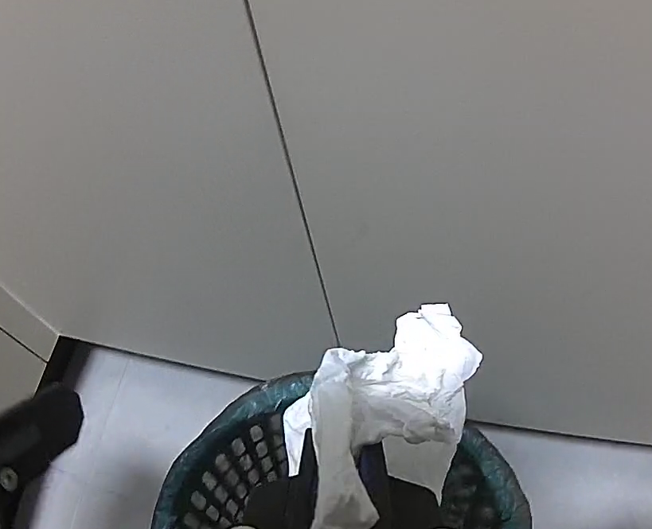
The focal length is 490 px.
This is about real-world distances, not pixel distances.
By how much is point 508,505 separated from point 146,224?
320 millimetres

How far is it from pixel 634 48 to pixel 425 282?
0.610ft

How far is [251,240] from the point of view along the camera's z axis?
30.2 centimetres

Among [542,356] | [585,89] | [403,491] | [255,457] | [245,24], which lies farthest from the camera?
[255,457]

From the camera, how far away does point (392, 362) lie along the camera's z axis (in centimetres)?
12.7

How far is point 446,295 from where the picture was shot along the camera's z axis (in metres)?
0.29

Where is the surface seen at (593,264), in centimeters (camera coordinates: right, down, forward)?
(13.6, -0.3, 22.5)

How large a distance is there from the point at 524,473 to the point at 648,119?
486 mm

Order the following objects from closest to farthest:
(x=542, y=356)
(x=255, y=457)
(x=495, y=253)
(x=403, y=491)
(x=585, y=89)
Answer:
1. (x=403, y=491)
2. (x=585, y=89)
3. (x=495, y=253)
4. (x=542, y=356)
5. (x=255, y=457)

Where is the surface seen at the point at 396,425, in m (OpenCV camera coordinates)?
(0.018, 0.040, 0.116)

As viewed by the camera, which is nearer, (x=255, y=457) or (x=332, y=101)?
(x=332, y=101)

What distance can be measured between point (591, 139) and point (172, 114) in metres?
0.18

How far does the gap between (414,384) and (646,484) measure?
56.7cm

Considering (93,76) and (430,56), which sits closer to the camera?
(430,56)

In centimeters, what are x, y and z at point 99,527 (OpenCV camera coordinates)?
(-32.9, 36.1, 56.8)

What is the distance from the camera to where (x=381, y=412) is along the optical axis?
116 millimetres

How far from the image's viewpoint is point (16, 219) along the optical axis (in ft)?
1.18

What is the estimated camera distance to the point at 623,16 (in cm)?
12.0

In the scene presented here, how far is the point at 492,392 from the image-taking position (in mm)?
402

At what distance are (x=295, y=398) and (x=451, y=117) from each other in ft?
0.87

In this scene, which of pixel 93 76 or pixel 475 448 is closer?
pixel 93 76

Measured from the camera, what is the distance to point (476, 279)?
10.58 inches

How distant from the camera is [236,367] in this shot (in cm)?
53.0
